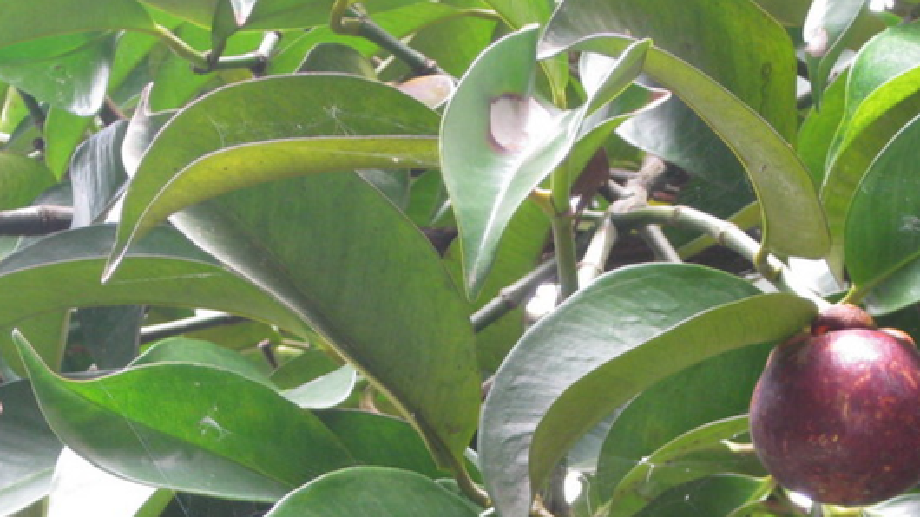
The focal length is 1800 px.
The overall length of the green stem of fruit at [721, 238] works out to 7.6 cm.
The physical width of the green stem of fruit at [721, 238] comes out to 0.8 cm.
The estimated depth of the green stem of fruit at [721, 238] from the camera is 60.0 cm.
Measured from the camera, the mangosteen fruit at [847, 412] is 52.8 cm away.
